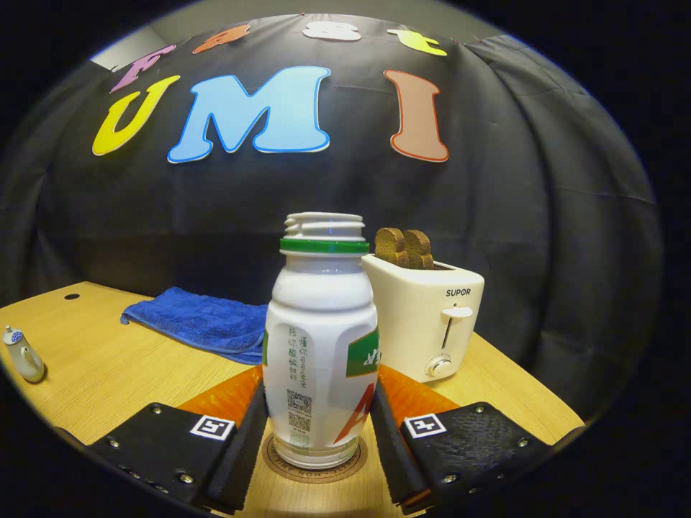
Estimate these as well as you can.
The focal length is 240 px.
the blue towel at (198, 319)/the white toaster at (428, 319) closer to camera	the white toaster
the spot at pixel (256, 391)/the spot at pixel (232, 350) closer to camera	the spot at pixel (256, 391)
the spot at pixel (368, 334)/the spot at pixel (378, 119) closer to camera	the spot at pixel (368, 334)
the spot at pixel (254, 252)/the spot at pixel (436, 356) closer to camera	the spot at pixel (436, 356)
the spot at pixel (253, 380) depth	4.0 in
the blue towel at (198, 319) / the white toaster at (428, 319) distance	14.4 in
